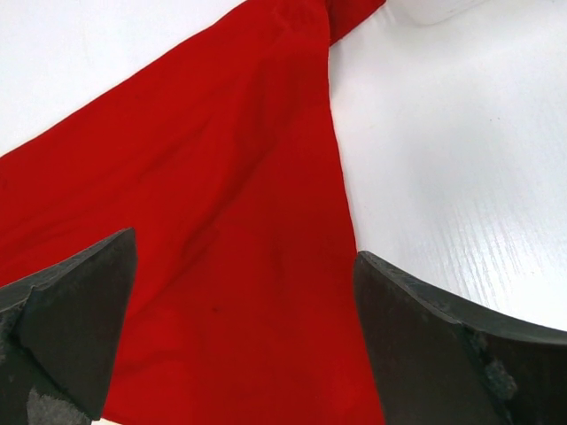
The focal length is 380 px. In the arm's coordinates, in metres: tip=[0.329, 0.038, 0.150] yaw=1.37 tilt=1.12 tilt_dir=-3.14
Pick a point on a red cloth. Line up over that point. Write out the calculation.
Red cloth: at (193, 158)
Spot straight below the gripper: (314, 272)
Gap right in the picture ≈ -0.098 m
Gap up in the picture ≈ 0.095 m
Picture right, in the arm's axes = (cos(yaw), sin(yaw)) = (cos(1.37), sin(1.37)) = (0.199, 0.980)
Picture up, in the arm's axes = (-sin(yaw), cos(yaw)) = (-0.980, 0.199)
Move = gap right · picture right + gap up · picture up = -0.098 · (0.199, 0.980) + 0.095 · (-0.980, 0.199) = (-0.113, -0.077) m
Target = tip + move = (0.329, 0.038) + (-0.113, -0.077) = (0.216, -0.039) m
Distance to move = √((-0.113)² + (-0.077)²) = 0.137 m
Lined up before the move (within 0.02 m)? 0.137 ≥ 0.02, so no
